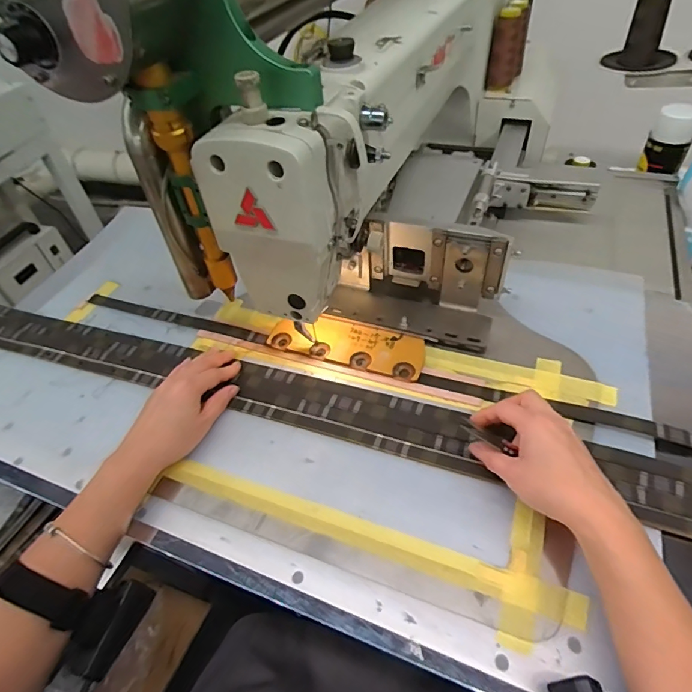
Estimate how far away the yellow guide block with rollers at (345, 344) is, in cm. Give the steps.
Opposite edges: (275, 325), (425, 363)
Actual size ≈ 17.9 cm
Apparent size = √((425 − 275)² + (363 − 325)²) = 155 px
Focal length ≈ 450 px
Depth = focal length × actual size / apparent size = 450 × 17.9 / 155 = 52.0 cm
